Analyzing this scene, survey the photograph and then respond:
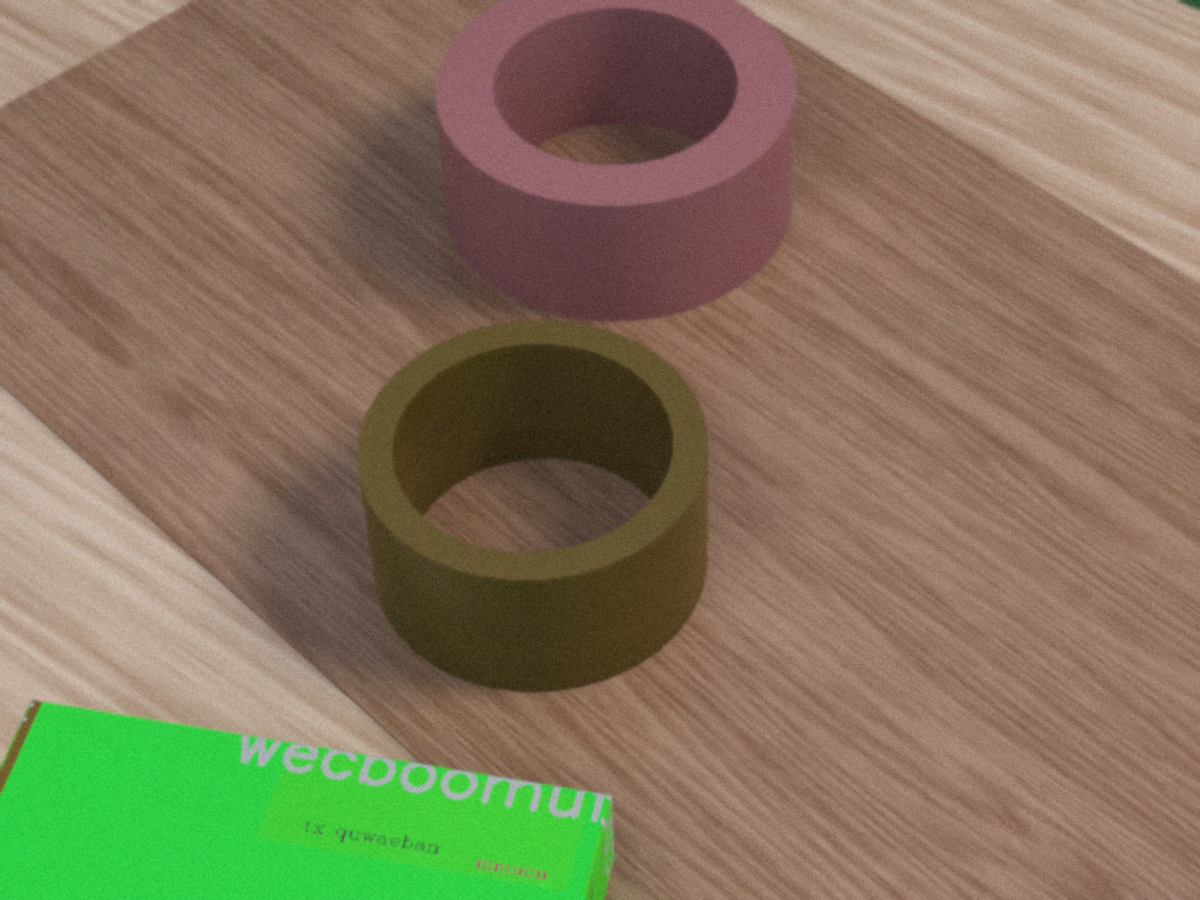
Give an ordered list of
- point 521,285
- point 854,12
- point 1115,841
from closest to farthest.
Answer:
point 1115,841, point 521,285, point 854,12

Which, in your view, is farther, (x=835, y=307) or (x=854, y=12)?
(x=854, y=12)

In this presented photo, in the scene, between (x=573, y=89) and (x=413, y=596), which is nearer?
(x=413, y=596)

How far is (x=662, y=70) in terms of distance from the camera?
81.4 centimetres

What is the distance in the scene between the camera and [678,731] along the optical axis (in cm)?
66.6

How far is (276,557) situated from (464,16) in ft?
0.819

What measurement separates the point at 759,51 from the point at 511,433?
6.04 inches

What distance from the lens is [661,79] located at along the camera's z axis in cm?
81.7

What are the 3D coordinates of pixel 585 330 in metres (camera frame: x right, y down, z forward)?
(-0.004, -0.034, 0.701)

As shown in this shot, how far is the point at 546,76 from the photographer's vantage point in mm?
810

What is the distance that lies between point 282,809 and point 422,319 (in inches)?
8.06

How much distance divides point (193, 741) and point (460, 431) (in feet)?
0.427

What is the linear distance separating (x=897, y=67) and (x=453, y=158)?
0.177 meters

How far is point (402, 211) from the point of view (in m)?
0.808

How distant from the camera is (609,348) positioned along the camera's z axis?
2.284 ft

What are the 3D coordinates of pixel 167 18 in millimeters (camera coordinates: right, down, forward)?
(-152, -152, 879)

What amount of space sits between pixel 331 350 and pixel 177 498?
72 millimetres

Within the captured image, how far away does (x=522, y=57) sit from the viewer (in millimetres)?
796

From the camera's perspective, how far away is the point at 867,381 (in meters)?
0.751

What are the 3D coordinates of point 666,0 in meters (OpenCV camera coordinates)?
(0.021, -0.144, 0.801)

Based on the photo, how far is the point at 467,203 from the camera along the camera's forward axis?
2.518 feet

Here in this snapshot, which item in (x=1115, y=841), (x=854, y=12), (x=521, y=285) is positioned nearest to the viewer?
(x=1115, y=841)

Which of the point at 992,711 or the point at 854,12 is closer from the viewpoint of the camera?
the point at 992,711
